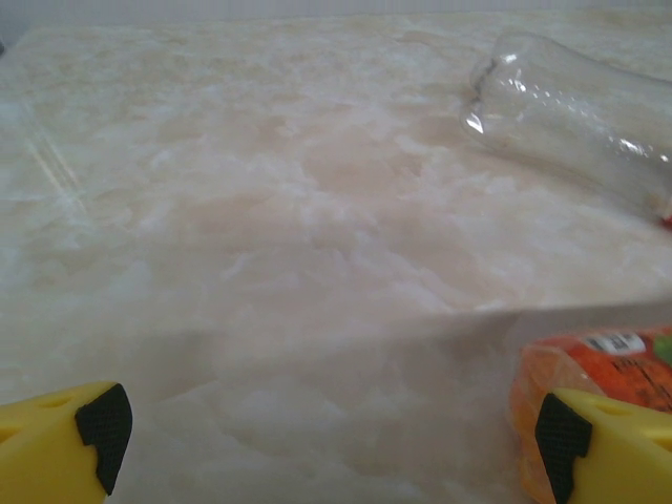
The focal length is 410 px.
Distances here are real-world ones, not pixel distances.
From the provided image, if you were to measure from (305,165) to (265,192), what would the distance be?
0.106 ft

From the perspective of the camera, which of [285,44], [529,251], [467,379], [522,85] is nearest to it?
[467,379]

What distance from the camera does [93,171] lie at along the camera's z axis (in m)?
0.250

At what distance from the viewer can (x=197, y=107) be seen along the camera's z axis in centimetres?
29.4

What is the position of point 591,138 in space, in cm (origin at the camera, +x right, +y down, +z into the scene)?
(16.8, -7.5, 26.1)

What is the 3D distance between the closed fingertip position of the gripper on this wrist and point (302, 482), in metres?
0.062

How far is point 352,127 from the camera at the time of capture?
273 millimetres

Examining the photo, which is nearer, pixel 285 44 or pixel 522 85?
pixel 522 85

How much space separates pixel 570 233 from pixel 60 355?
9.61 inches

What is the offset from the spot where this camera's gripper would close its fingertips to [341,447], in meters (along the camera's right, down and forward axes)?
(0.004, 0.034, 0.051)

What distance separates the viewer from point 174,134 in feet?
0.893

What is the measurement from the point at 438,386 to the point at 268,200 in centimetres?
13.2

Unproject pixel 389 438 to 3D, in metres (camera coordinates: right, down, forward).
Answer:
(0.021, 0.065, 0.147)

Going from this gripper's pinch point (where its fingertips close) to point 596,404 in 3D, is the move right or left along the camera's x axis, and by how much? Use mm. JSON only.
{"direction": "right", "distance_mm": 52}

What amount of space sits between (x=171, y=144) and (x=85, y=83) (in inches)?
4.83

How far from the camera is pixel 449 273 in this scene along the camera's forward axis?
0.194 m

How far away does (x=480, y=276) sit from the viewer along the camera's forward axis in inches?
7.58

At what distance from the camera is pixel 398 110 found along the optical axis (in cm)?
28.6

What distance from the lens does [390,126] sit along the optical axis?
10.76 inches

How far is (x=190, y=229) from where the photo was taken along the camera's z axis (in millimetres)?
217

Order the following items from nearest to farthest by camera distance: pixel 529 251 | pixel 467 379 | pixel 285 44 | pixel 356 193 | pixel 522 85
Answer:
pixel 467 379 < pixel 529 251 < pixel 356 193 < pixel 522 85 < pixel 285 44

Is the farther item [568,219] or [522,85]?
[522,85]

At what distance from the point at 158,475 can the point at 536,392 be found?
0.128 metres

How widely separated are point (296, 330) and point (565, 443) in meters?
0.111

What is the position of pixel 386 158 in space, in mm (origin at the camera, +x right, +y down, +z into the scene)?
(35, -59, 251)

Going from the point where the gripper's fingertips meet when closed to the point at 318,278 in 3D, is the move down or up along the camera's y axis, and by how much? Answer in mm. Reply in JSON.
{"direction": "up", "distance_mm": 23}

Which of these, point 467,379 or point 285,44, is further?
point 285,44
